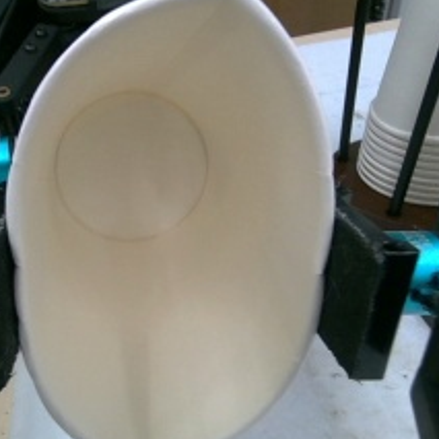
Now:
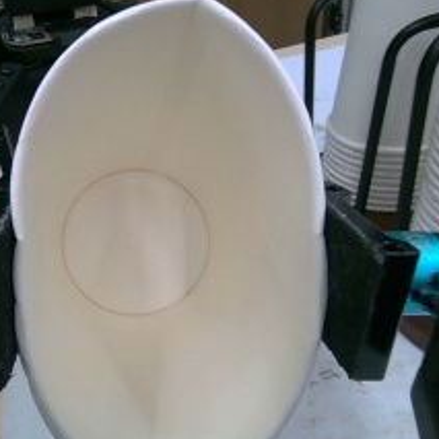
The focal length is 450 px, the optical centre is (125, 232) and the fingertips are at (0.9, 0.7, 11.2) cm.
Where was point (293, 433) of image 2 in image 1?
[313, 425]
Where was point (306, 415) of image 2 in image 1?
[326, 406]
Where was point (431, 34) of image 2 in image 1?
out of view
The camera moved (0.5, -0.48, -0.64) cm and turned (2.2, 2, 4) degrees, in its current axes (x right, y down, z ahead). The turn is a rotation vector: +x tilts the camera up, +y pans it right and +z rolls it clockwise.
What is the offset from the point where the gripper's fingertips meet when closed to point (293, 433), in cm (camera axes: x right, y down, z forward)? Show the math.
Match in image 1: (313, 425)
Lens distortion: small
With the camera's turn undone = (313, 425) rotated by (-2.2, -2, -4) degrees = (311, 430)
Shift in x = 311 - 293 = 18 px
Pixels from centre = 311 - 125 = 186 px
Depth = (focal length * move right - pixels from centre * move ahead) / shift = (450 * 0.5 - 186 * (-0.64)) / 18 = (225 - (-119.04)) / 18 = 344.04 / 18 = 19.1 cm
Right of the camera = (x - centre x) * depth / focal length = (293 - 125) * 19.1 / 450 = 7.1 cm
Down from the camera = (y - centre y) * depth / focal length = (433 - 232) * 19.1 / 450 = 8.5 cm
From the fingertips = (right, down, depth) - fingertips = (7.1, 8.5, 19.1) - (0.9, 0.7, 11.2) = (6.2, 7.8, 7.9) cm
Would the fingertips close on that exact spot? no
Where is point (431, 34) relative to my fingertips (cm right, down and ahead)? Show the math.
Match in image 1: out of view, so can't triangulate
Estimated depth: about 21.9 cm
Right of the camera: about 15.1 cm
Down from the camera: about -9.8 cm
From the fingertips = (right, down, depth) - fingertips = (15.1, -9.8, 21.9) - (0.9, 0.7, 11.2) = (14.2, -10.5, 10.7) cm
Would the fingertips close on that exact spot? no
